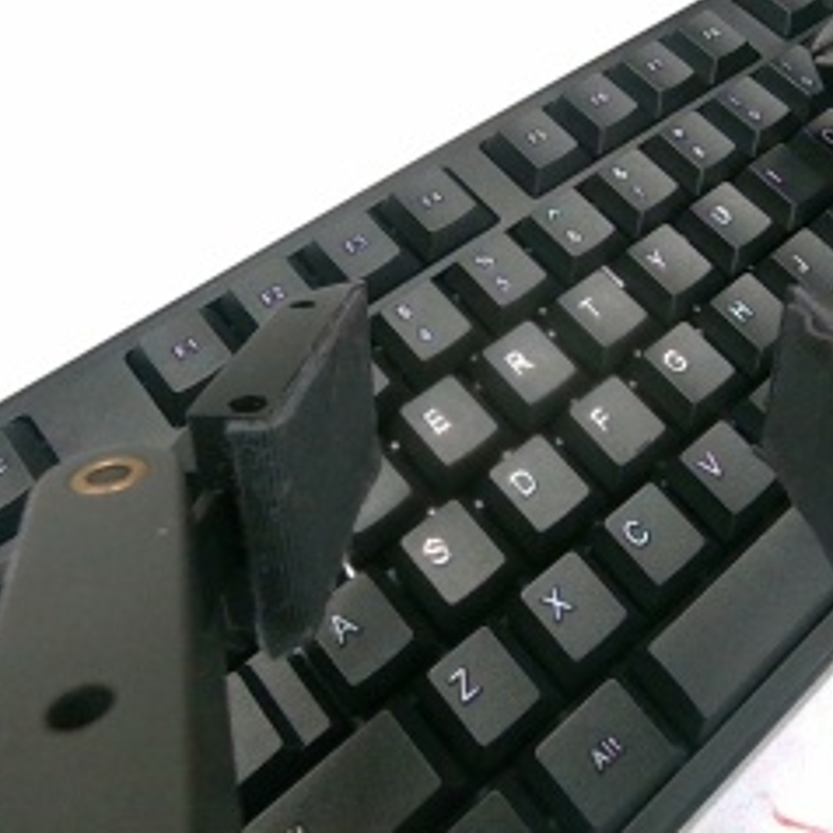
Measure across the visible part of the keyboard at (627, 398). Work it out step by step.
Real size ≈ 13.3 cm
Edges: (469, 129), (800, 693)
Size in pixels = sqrt((800 - 469)^2 + (693 - 129)^2) = 654 px
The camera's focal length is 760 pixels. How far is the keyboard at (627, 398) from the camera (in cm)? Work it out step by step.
Depth = focal length * real size / size in pixels = 760 * 13.3 / 654 = 15.5 cm
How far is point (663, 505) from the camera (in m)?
0.131
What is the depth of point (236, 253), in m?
0.174
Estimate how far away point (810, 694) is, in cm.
13.7
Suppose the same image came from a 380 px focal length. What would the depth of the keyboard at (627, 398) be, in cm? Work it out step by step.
Depth = focal length * real size / size in pixels = 380 * 13.3 / 654 = 7.7 cm
